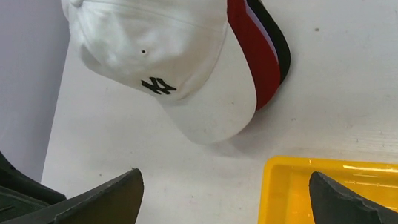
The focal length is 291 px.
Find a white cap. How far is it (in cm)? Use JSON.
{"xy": [149, 46], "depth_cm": 28.1}
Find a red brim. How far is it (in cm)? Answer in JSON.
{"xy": [251, 46], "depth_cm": 36.3}
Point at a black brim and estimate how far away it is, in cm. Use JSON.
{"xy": [281, 46], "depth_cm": 40.5}
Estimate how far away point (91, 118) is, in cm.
70.0
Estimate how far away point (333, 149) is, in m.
0.397
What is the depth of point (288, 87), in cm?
44.5
